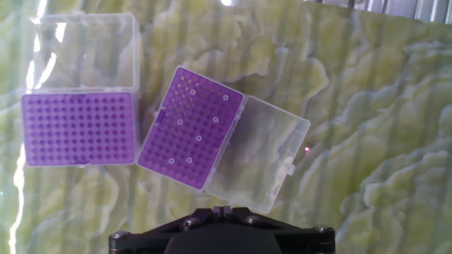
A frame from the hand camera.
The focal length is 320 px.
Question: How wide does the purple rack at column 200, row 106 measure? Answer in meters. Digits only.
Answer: 0.081

